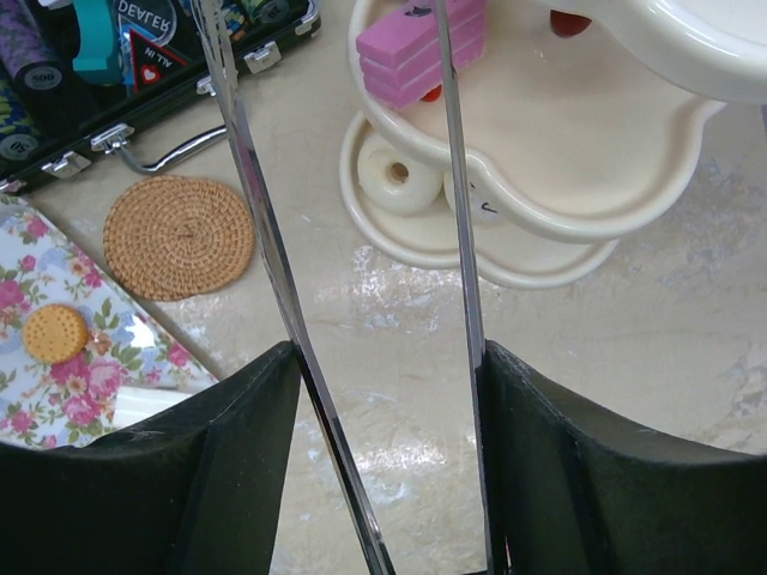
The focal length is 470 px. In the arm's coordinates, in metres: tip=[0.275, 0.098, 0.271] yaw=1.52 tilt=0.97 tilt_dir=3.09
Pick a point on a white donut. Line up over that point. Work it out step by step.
White donut: pixel (403, 186)
Spot straight below the gripper: (389, 343)
Error right in the picture ~ 0.011 m
Error up in the picture ~ 0.123 m
Picture right, in the arm's axes = (cos(yaw), sin(yaw)) = (cos(1.52), sin(1.52)) = (0.051, 0.999)
Picture up, in the arm's axes = (-sin(yaw), cos(yaw)) = (-0.999, 0.051)
Move = error right * picture right + error up * picture up = 0.011 * (0.051, 0.999) + 0.123 * (-0.999, 0.051) = (-0.122, 0.017) m
Goal = tip + move = (0.275, 0.098) + (-0.122, 0.017) = (0.153, 0.115) m
Length of the move = sqrt((-0.122)**2 + 0.017**2) = 0.123 m
Lined up to begin with (within 0.02 m)? 0.123 >= 0.02, so no
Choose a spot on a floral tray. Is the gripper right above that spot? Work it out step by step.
Floral tray: pixel (54, 406)
Spot straight below the gripper: (389, 343)
Error right in the picture ~ -0.280 m
Error up in the picture ~ -0.054 m
Picture right, in the arm's axes = (cos(yaw), sin(yaw)) = (cos(1.52), sin(1.52)) = (0.051, 0.999)
Picture up, in the arm's axes = (-sin(yaw), cos(yaw)) = (-0.999, 0.051)
Move = error right * picture right + error up * picture up = -0.280 * (0.051, 0.999) + (-0.054) * (-0.999, 0.051) = (0.040, -0.282) m
Goal = tip + move = (0.275, 0.098) + (0.040, -0.282) = (0.315, -0.184) m
Length of the move = sqrt(0.040**2 + (-0.282)**2) = 0.285 m
Lined up (within 0.02 m)? 0.285 >= 0.02, so no
